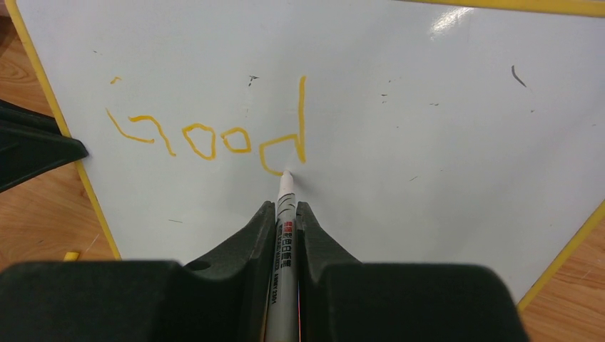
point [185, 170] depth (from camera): 21.1 centimeters
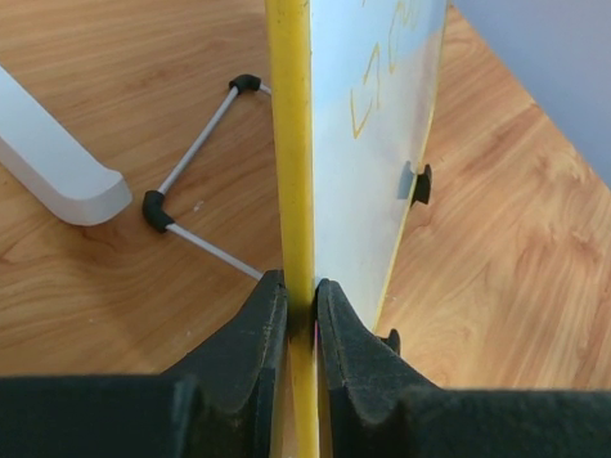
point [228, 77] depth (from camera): 39.7 centimeters
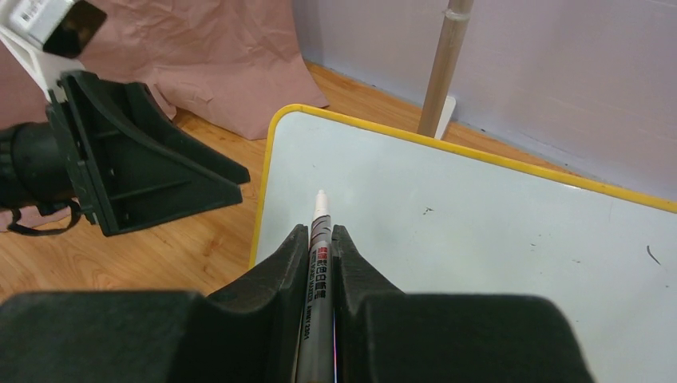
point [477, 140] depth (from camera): 58.3 centimeters
